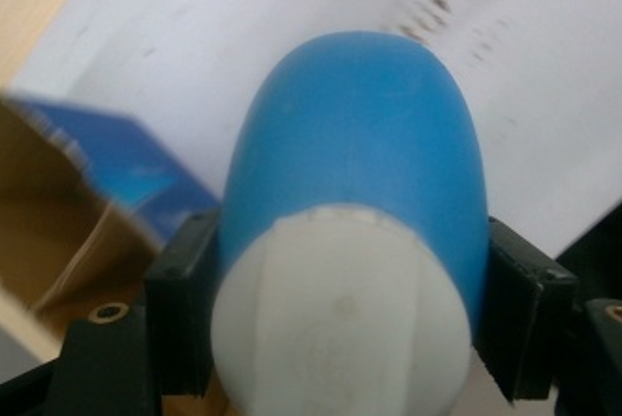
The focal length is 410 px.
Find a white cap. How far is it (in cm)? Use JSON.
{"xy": [342, 339], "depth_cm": 5.9}
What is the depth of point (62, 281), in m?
0.263
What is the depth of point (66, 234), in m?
0.341
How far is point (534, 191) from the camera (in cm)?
37.2
